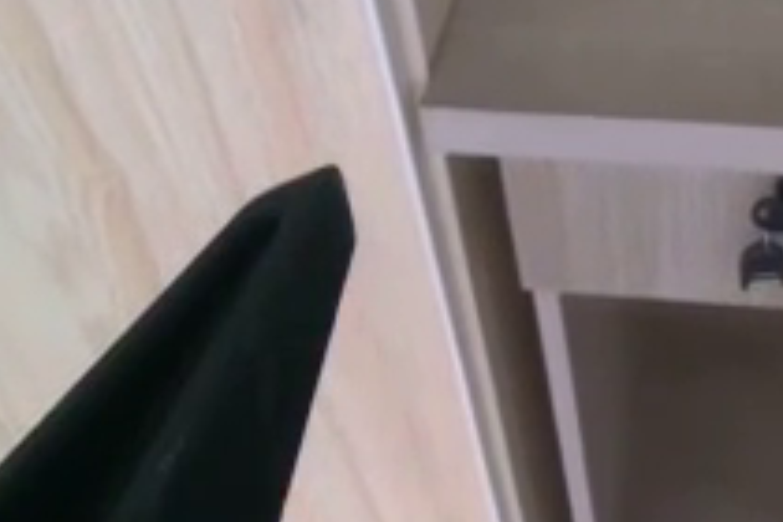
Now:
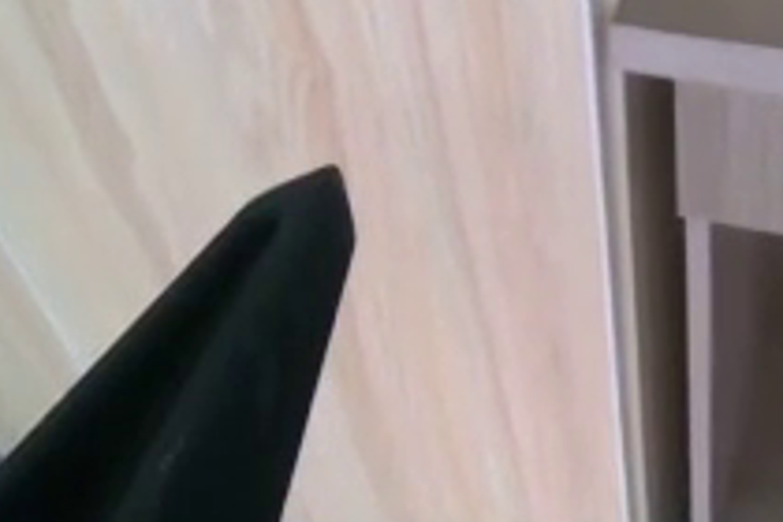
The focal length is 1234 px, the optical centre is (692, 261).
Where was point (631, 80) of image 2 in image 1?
[453, 161]
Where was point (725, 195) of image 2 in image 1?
[568, 266]
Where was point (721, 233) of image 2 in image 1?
[570, 302]
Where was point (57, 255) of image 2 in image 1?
out of view
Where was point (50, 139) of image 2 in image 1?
out of view
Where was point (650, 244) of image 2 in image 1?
[500, 317]
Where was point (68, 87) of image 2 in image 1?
out of view
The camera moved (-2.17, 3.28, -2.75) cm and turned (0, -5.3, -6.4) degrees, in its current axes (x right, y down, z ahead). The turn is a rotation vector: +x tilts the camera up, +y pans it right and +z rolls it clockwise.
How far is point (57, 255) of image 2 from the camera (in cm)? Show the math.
Match in image 1: out of view, so can't triangulate
Depth by eye ≈ 80.5 cm
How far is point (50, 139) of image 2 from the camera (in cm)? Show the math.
Match in image 1: out of view, so can't triangulate
Depth by eye ≈ 71.3 cm
